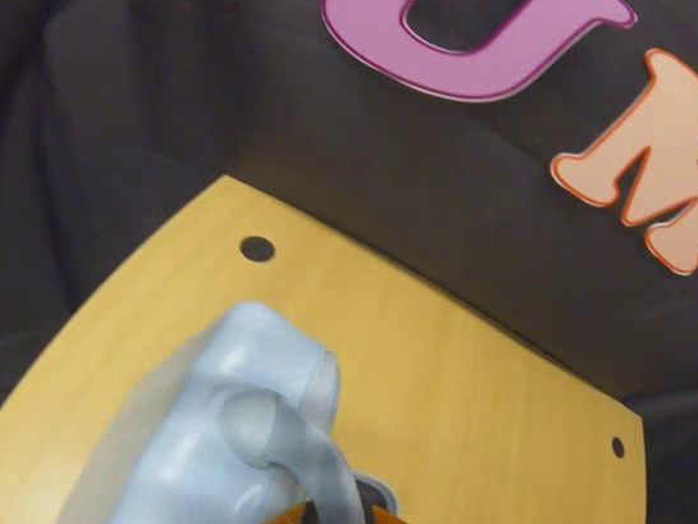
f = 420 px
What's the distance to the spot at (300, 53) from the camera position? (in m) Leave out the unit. 0.491
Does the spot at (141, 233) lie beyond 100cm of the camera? No.
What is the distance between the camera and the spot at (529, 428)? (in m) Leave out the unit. 0.598
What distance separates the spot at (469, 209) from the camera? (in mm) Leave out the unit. 592
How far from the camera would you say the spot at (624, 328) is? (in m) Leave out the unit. 0.622
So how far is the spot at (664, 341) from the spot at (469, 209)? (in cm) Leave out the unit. 48.1
